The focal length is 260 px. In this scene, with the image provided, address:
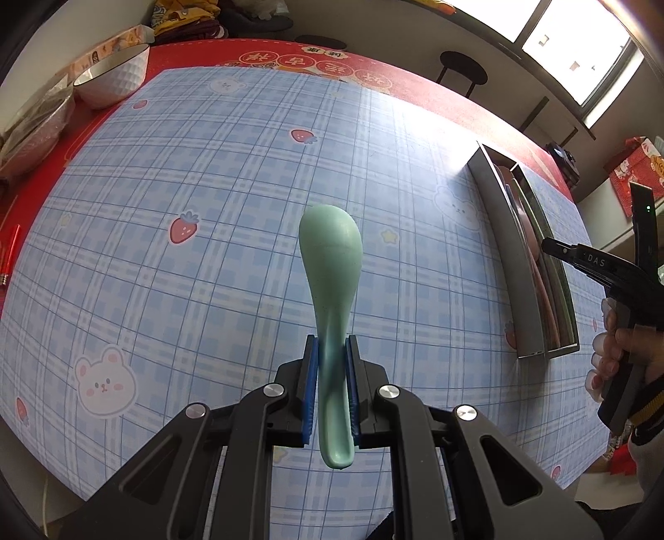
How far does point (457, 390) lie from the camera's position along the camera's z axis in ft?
0.570

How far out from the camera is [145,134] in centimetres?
20.8

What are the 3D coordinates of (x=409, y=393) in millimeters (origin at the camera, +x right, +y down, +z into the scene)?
(26, 39, 75)

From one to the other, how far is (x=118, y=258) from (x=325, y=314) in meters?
0.177

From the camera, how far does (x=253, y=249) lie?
18.4cm

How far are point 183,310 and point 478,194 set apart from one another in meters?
0.341

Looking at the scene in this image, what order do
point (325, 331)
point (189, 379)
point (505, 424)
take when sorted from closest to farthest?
point (325, 331) → point (189, 379) → point (505, 424)

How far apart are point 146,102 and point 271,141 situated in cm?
23.5

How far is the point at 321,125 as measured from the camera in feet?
0.853

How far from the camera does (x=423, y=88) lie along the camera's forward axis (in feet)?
1.294

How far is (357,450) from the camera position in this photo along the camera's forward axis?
14.4 cm

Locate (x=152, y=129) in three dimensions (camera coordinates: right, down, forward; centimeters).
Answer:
(-21.3, -17.5, 21.3)

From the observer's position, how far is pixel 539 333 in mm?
173

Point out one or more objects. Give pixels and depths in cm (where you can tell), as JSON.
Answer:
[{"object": "steel utensil tray", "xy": [520, 268], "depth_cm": 20.8}, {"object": "white bowl", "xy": [114, 78]}, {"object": "mint-green spoon", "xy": [331, 266], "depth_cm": 11.5}, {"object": "checked blue tablecloth", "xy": [207, 208], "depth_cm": 18.9}]

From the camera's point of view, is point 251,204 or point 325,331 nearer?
point 325,331

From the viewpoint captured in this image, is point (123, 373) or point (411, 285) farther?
point (411, 285)

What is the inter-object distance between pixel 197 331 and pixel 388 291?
0.143m

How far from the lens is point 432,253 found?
21.9 centimetres
